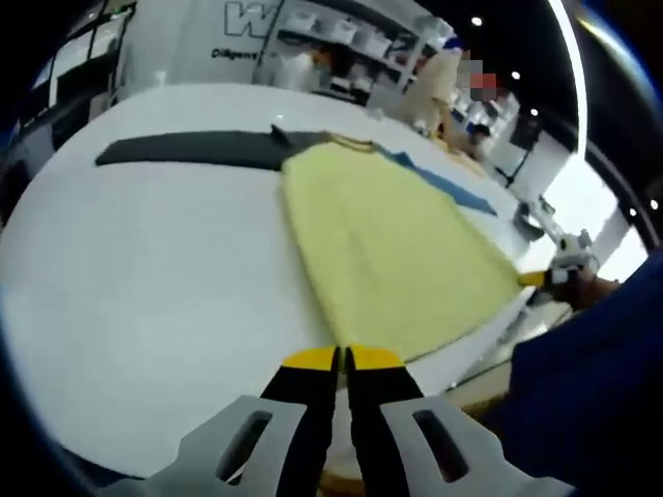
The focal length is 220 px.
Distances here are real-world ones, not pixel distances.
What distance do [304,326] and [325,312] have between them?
0.070 feet

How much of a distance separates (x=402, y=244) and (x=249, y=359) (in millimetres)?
195

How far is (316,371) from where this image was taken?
8.2 centimetres

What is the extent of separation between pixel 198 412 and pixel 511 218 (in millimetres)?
996

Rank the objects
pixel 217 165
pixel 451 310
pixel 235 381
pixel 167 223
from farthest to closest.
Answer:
pixel 217 165 → pixel 451 310 → pixel 167 223 → pixel 235 381

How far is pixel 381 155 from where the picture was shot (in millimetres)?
455

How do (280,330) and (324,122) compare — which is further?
(324,122)

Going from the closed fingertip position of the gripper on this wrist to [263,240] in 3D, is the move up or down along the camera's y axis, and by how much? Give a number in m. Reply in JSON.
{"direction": "up", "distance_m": 0.058}

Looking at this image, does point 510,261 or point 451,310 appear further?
point 510,261

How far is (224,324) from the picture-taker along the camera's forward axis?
0.424ft

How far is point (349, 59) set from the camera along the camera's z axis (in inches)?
41.81

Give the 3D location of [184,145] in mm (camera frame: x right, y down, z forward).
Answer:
(-232, -159, 250)

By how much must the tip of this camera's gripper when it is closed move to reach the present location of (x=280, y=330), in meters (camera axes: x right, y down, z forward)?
(-0.037, 0.006, 0.018)

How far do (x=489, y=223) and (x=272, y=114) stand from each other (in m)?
0.63

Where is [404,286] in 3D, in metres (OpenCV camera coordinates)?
(0.064, 0.035, 0.200)

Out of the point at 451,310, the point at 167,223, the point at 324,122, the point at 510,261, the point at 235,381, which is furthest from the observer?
the point at 324,122

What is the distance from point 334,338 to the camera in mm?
152

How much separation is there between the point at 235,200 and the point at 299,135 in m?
0.24

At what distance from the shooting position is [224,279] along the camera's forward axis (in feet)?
0.50

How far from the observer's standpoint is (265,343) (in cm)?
13.2

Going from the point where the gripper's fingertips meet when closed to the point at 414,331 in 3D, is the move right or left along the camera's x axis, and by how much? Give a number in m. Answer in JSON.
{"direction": "right", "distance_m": 0.068}

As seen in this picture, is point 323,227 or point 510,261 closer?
point 323,227

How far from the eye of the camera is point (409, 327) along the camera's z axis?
17.0 centimetres

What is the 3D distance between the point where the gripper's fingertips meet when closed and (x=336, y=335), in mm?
31

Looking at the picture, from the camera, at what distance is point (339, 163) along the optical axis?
34.4cm

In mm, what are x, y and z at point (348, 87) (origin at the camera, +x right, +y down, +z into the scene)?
(135, -1900, 2079)

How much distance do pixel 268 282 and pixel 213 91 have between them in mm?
796
